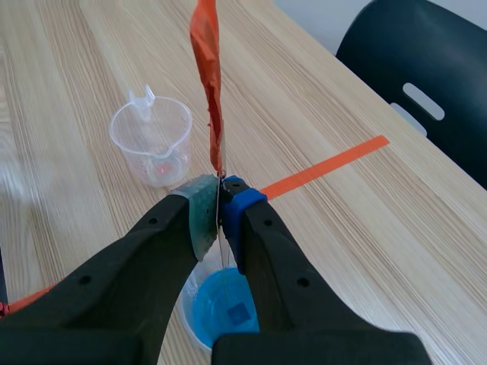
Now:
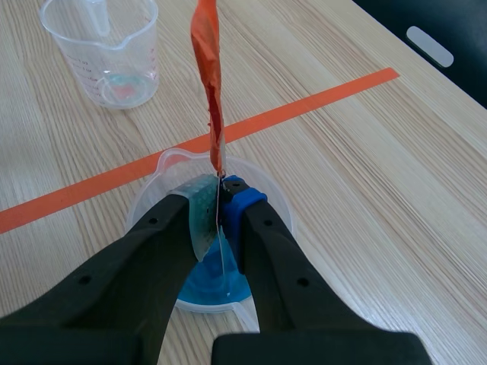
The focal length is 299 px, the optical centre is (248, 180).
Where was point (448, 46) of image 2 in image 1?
[440, 102]
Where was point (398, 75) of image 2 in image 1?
[388, 142]
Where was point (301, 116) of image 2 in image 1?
[304, 185]
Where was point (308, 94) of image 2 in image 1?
[310, 164]
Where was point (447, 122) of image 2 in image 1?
[428, 185]
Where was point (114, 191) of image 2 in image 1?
hidden
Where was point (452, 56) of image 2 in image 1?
[443, 112]
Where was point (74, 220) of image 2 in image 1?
hidden
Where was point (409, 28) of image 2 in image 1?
[405, 84]
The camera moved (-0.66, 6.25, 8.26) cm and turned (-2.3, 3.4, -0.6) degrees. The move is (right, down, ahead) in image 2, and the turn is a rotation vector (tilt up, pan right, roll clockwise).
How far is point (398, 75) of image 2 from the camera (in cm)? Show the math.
Same point in image 1: (388, 142)
Lens distortion: small
Without the rotation = (388, 142) rotated by (2.3, -3.4, 0.6) degrees = (368, 132)
Parallax in y = 132 - 75 = 57 px
Pixels from centre = 132 - 180 = -48 px
Depth = (focal length × move down - pixels from centre × move ahead) / parallax = (299 × 6.25 - (-48) × 8.26) / 57 = (1868.75 - (-396.48)) / 57 = 2265.23 / 57 = 39.7 cm
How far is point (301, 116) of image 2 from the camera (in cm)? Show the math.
Same point in image 1: (304, 185)
Lens distortion: small
Without the rotation = (304, 185) rotated by (2.3, -3.4, 0.6) degrees = (286, 173)
Parallax in y = 173 - 116 = 57 px
Pixels from centre = 173 - 180 = -7 px
Depth = (focal length × move down - pixels from centre × move ahead) / parallax = (299 × 6.25 - (-7) × 8.26) / 57 = (1868.75 - (-57.82)) / 57 = 1926.57 / 57 = 33.8 cm
